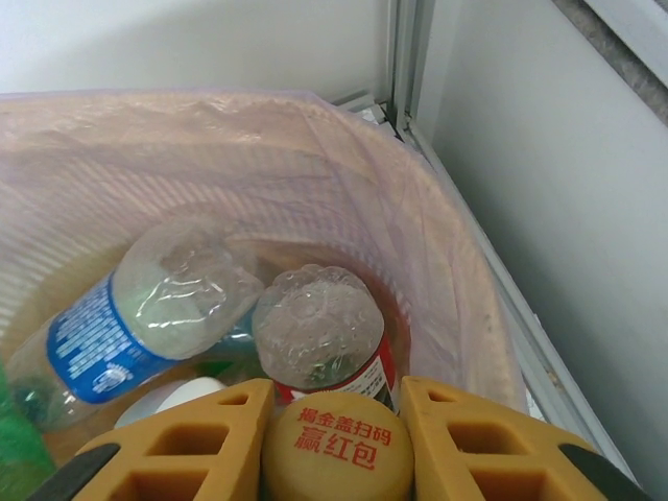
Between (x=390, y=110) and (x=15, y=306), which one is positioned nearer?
(x=15, y=306)

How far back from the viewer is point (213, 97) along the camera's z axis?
141 millimetres

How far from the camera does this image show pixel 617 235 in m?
0.370

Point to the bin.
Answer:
[448,240]

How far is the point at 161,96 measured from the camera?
0.472 ft

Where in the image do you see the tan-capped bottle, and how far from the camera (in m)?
[336,452], 0.070 m

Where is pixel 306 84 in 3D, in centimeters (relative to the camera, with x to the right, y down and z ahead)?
(-3.4, -19.7, 48.7)

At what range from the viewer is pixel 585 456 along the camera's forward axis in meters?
0.060

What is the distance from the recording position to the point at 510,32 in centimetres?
38.7

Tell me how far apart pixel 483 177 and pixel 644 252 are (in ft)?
0.768

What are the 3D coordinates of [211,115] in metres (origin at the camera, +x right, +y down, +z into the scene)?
(-0.044, -0.048, 0.147)

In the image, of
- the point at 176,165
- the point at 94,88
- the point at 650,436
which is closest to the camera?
the point at 176,165

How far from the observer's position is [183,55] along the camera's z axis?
15.50 inches

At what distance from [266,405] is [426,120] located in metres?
0.577

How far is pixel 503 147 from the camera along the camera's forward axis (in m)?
0.481

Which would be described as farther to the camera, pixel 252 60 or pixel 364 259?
pixel 252 60

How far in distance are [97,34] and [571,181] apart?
0.449 meters

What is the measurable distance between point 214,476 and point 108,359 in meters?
0.131

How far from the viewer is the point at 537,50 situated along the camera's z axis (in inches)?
14.37
